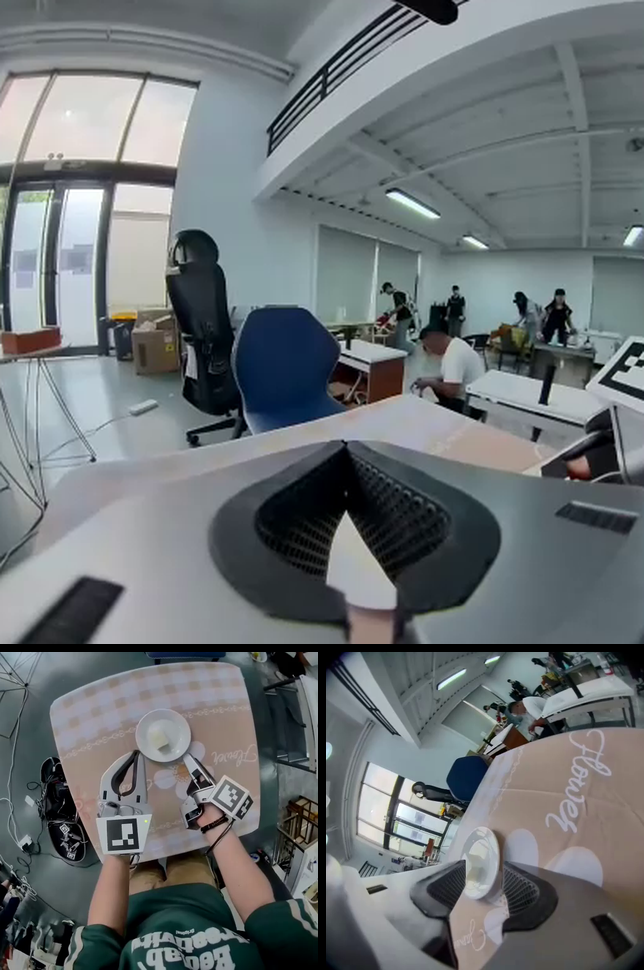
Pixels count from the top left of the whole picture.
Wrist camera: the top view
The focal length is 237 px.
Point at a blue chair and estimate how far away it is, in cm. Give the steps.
Position in the image: (286, 366)
Endpoints: (234, 376), (340, 351)
Size in the image = sqrt((340 - 234)^2 + (376 - 351)^2) = 109 px
Actual size: about 44.4 cm
Depth = focal length * actual size / size in the image = 237 * 44.4 / 109 = 96.5 cm
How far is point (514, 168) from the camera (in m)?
2.200
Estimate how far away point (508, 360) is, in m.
4.118
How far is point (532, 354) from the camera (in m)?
2.724
